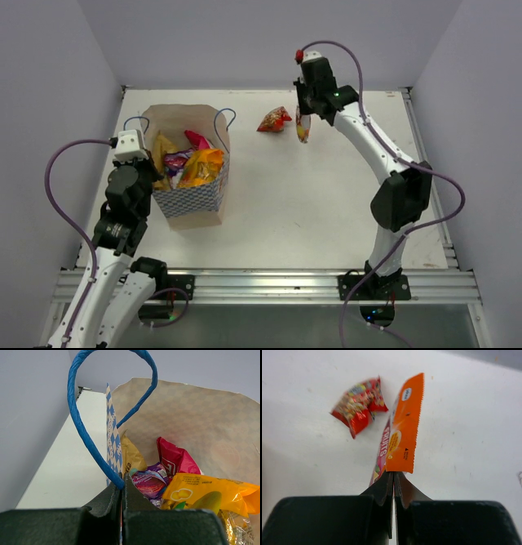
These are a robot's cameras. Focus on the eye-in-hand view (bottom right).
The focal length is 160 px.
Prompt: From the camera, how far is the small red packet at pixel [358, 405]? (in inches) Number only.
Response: 11.3

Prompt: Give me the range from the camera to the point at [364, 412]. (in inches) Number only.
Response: 11.5

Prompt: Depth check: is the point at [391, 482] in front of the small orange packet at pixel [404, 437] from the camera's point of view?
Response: Yes

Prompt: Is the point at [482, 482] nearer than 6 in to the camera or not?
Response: No

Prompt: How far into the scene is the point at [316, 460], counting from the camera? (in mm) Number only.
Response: 345

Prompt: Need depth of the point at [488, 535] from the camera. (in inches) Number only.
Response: 1.1

